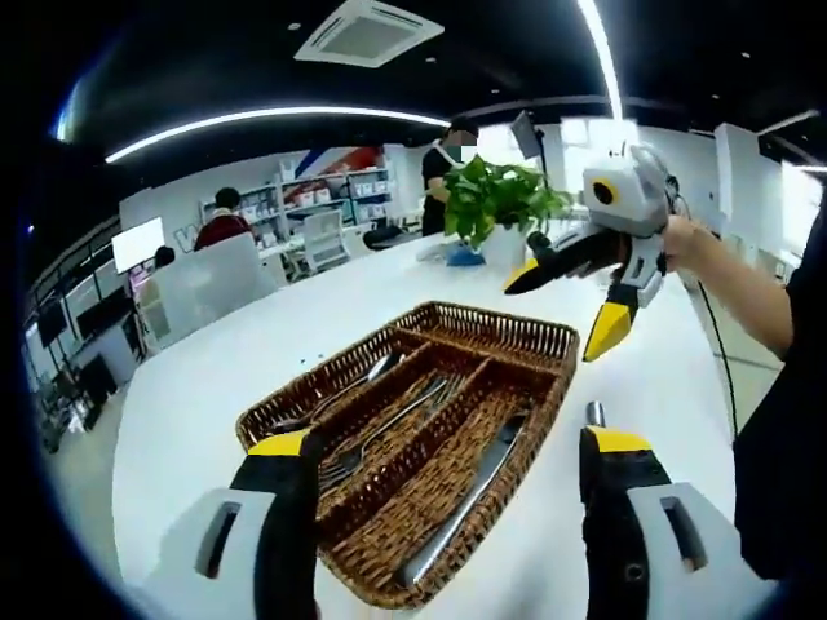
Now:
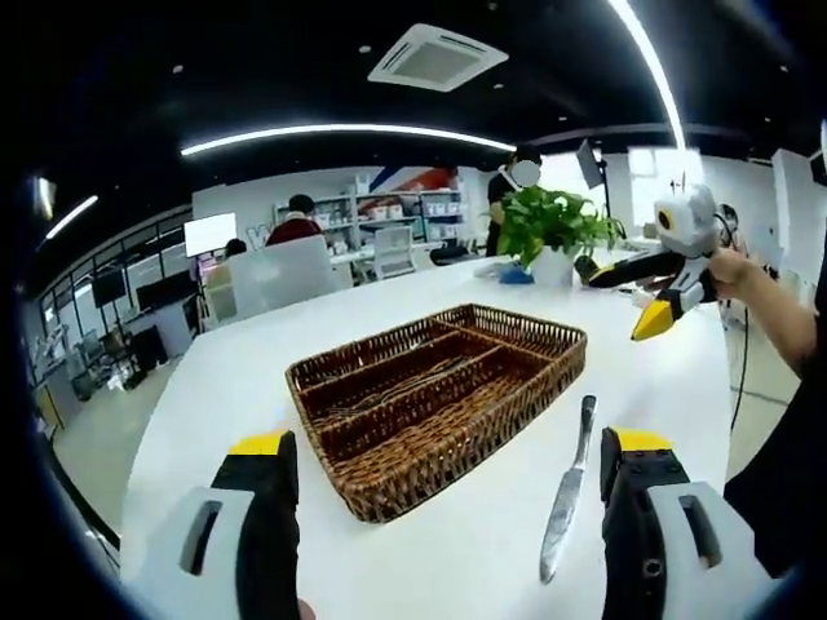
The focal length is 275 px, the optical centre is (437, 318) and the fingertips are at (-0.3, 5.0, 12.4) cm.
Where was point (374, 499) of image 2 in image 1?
[398, 588]
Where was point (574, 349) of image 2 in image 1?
[568, 353]
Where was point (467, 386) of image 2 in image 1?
[459, 415]
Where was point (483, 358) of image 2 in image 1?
[474, 379]
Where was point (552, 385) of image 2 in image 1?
[557, 401]
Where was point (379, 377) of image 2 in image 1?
[350, 418]
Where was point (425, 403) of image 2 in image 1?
[419, 448]
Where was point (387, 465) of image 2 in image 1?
[398, 537]
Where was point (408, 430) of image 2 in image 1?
[407, 486]
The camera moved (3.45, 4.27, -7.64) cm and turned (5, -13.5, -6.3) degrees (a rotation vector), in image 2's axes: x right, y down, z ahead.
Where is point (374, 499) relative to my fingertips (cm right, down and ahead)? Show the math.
Same point in image 1: (398, 588)
Lens distortion: too large to triangulate
Depth by eye ≈ 15.7 cm
Right of the camera ≈ -4.4 cm
Down from the camera ≈ 12.6 cm
From the fingertips = (right, down, depth) - fingertips = (-4.4, 12.6, 15.7) - (-0.3, 5.0, 12.4) = (-4.1, 7.6, 3.3) cm
Between the fingers? no
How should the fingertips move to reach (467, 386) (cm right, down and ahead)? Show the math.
Same point in image 1: (459, 415)
Lens distortion: small
Corrected for the turn = (459, 415) rotated by (-5, 13.5, 6.3) degrees = (515, 454)
Parallax in y = 454 - 386 = 68 px
Pixels from centre = 454 - 318 = 136 px
Depth = (focal length * move down - pixels from centre * move ahead) / parallax = (275 * 4.27 - 136 * (-7.64)) / 68 = (1174.25 - (-1039.04)) / 68 = 2213.29 / 68 = 32.5 cm
Right of the camera ≈ 3.6 cm
Down from the camera ≈ 8.3 cm
From the fingertips = (right, down, depth) - fingertips = (3.6, 8.3, 32.5) - (-0.3, 5.0, 12.4) = (3.9, 3.3, 20.1) cm
Between the fingers? no
